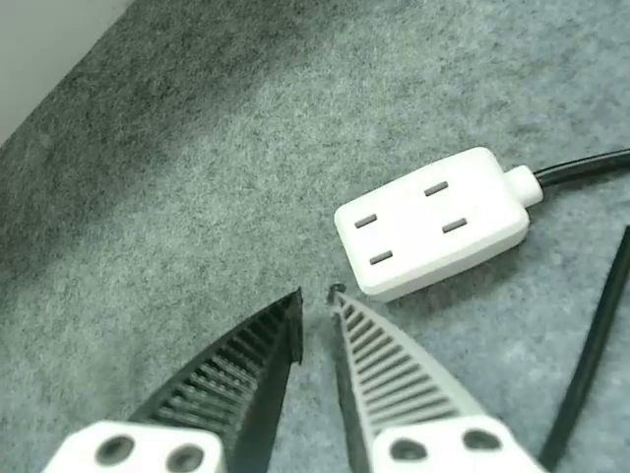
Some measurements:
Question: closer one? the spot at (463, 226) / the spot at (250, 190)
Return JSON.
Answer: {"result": "spot at (463, 226)"}

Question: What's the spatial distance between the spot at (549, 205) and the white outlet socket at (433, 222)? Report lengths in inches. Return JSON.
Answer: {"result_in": 1.4}

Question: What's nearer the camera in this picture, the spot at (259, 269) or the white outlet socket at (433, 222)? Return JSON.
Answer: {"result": "white outlet socket at (433, 222)"}

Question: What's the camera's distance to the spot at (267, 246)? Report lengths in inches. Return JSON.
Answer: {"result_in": 6.6}

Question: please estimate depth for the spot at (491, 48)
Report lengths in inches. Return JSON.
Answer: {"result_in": 5.9}

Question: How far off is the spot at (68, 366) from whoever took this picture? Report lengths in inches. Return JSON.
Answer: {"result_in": 7.9}

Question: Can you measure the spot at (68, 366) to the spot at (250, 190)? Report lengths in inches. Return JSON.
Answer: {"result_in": 4.6}

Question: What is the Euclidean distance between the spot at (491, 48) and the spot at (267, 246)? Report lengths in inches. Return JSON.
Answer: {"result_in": 4.1}

